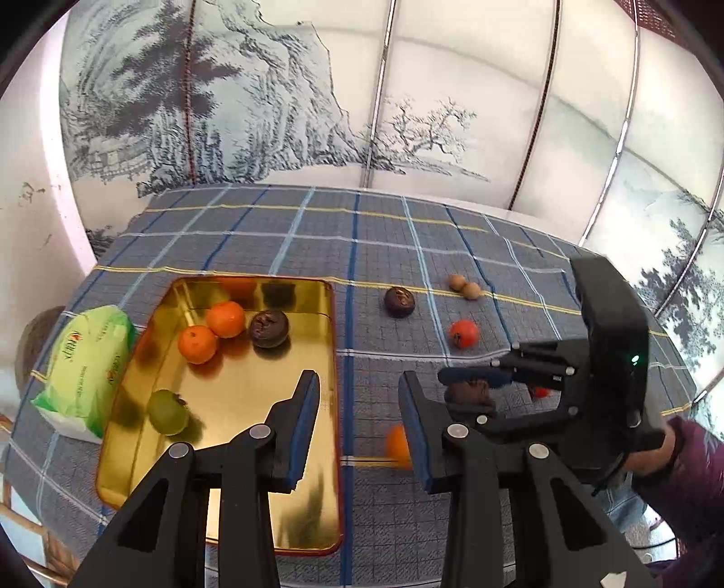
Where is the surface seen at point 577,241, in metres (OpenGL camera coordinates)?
(0.952, 0.290, -0.928)

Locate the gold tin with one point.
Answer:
[329,344]

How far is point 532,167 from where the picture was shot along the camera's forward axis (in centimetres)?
70.8

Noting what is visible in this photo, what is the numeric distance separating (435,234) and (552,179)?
2.187 feet

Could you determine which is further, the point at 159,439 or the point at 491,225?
the point at 491,225

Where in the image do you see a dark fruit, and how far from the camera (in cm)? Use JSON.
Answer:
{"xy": [269, 328], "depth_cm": 25.6}

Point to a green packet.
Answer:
(86, 362)

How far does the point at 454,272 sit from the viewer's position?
40.6cm

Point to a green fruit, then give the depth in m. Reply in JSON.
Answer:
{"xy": [169, 412], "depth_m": 0.171}

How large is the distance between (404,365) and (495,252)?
0.340m

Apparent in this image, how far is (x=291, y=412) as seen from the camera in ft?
0.279

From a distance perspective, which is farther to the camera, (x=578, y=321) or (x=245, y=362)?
(x=578, y=321)

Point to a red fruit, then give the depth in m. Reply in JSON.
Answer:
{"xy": [463, 333], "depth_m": 0.284}

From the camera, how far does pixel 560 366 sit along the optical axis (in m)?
0.165

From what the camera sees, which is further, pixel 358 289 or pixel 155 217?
pixel 155 217

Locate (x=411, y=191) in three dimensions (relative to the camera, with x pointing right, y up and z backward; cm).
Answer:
(15.1, 34.6, -77.1)

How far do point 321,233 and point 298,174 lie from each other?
1.190ft

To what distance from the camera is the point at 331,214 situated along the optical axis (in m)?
0.500

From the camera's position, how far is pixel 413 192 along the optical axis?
775 millimetres

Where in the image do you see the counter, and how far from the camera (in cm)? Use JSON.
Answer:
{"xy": [385, 235], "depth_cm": 46.2}

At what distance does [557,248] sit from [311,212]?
60.2cm

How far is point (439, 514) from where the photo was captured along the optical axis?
0.550ft

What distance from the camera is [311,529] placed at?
0.499 feet
